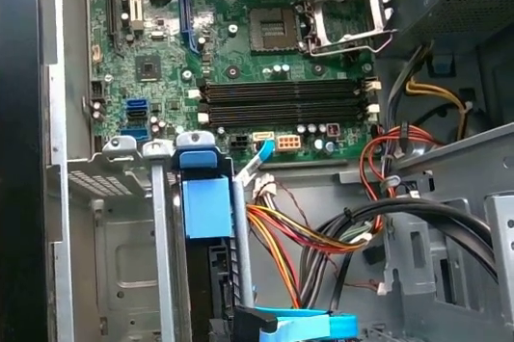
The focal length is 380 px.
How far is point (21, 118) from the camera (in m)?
0.155
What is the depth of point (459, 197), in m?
0.242
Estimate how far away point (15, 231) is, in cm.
14.9
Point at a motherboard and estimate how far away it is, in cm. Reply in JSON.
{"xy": [206, 44], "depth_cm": 32.8}
